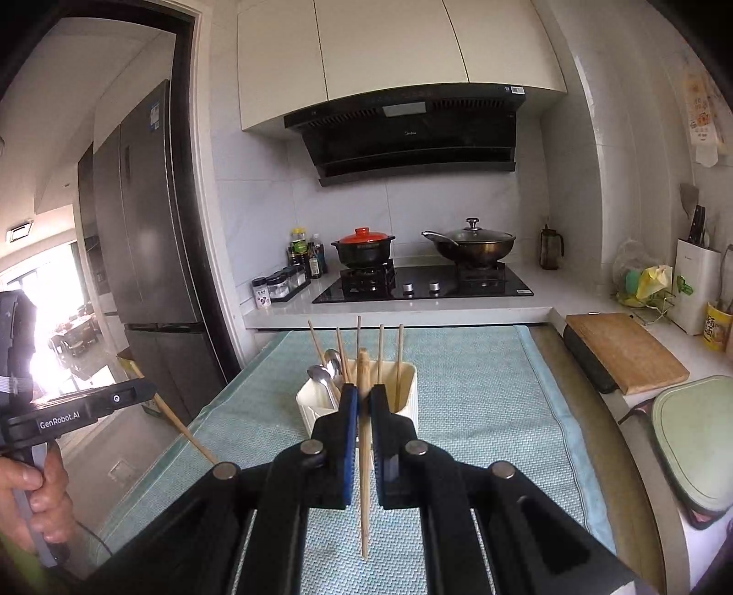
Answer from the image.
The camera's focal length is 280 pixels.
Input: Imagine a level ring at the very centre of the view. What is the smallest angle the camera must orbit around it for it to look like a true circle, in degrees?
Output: About 71 deg.
